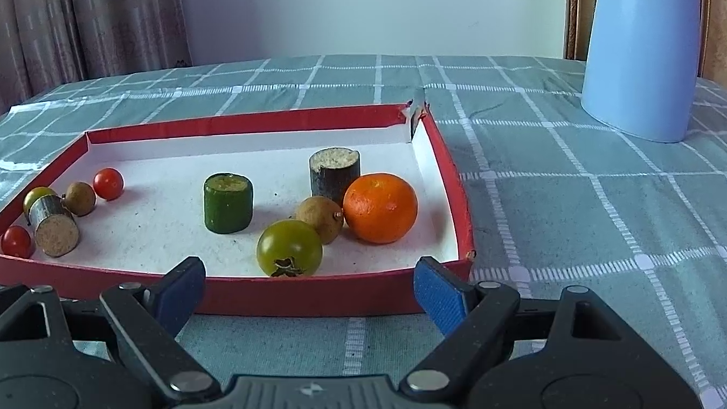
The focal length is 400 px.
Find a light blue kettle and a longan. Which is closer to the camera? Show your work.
Light blue kettle: at (641, 33), depth ≈ 28.5 cm
Longan: at (320, 217), depth ≈ 22.5 cm
Compare the depths: 22.5 < 28.5
Answer: longan
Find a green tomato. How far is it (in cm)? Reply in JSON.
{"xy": [289, 247], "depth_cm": 19.9}
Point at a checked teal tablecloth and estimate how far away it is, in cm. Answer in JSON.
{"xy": [584, 195], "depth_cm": 24.6}
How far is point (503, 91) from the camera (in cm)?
44.0
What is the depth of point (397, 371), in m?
0.16
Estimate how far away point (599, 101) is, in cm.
35.6
